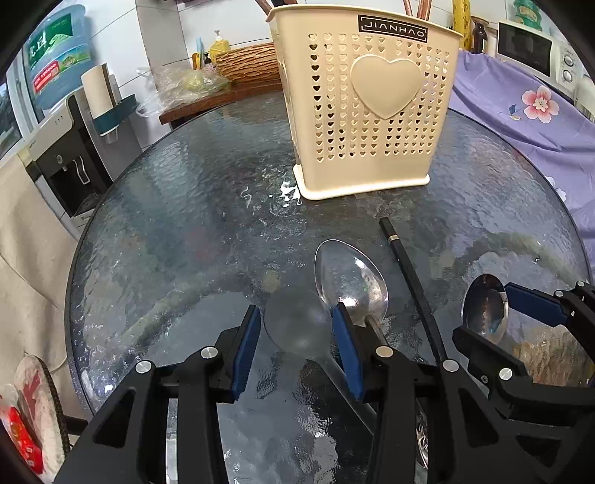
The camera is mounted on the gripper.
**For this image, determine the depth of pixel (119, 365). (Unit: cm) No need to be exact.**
It's about 12 centimetres away.

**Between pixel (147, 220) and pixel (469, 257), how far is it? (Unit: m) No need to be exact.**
~0.31 metres

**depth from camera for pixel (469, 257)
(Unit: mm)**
About 144 millimetres.

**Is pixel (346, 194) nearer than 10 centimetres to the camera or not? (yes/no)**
no

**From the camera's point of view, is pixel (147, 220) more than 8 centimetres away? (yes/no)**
yes

